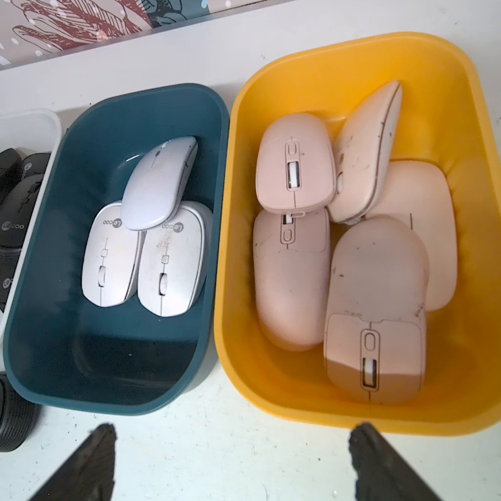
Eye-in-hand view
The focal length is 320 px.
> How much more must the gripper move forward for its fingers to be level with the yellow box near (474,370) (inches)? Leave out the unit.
3.1
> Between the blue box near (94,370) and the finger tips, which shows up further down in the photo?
The finger tips.
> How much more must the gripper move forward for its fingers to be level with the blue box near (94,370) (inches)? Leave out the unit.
5.8
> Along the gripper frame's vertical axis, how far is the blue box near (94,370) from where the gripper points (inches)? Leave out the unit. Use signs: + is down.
4.8
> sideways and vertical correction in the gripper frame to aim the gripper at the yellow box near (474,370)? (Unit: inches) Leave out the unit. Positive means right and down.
(5.5, 2.0)
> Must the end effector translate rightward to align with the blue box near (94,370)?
Nope.
